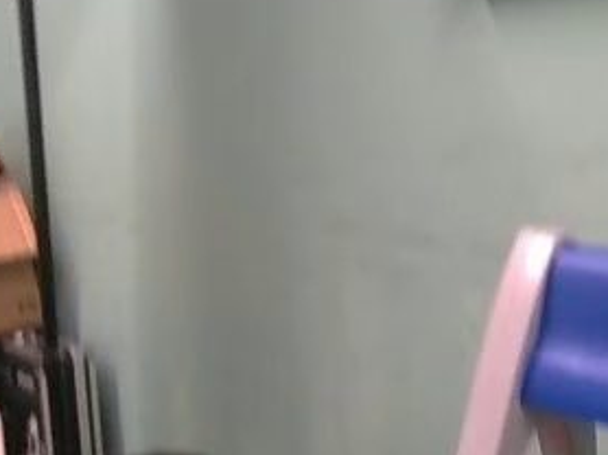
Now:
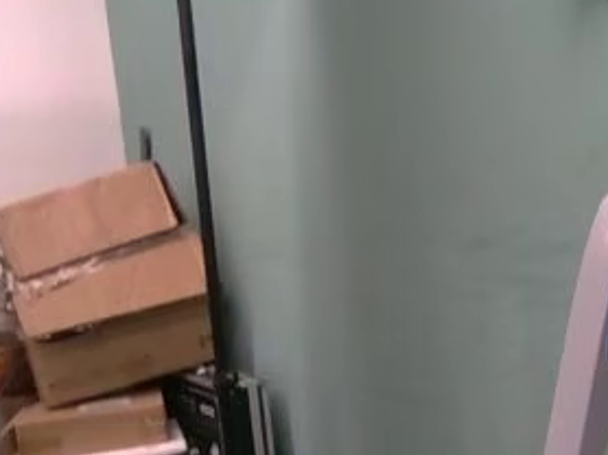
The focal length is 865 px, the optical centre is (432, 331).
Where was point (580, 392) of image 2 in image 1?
[491, 435]
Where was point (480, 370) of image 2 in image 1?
[331, 357]
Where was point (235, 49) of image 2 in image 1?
out of view
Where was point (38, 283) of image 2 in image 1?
out of view
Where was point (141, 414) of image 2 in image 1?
out of view
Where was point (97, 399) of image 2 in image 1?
out of view
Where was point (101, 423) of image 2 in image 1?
out of view
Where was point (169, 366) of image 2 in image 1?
out of view
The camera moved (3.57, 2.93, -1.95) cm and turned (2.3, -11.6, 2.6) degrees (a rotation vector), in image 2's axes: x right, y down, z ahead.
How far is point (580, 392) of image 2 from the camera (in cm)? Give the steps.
Match in image 1: (491, 435)
Lens distortion: small
Without the rotation = (491, 435) rotated by (-2.3, 11.6, -2.6) degrees = (679, 468)
Parallax in x = 679 - 580 = 99 px
Pixels from centre = 679 - 432 = 247 px
Depth = (focal length * move right - pixels from centre * move ahead) / parallax = (865 * 3.57 - 247 * (-1.95)) / 99 = (3088.05 - (-481.65)) / 99 = 3569.7 / 99 = 36.1 cm
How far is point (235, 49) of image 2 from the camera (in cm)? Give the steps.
Match in image 1: out of view, so can't triangulate
Depth ~ 170.7 cm
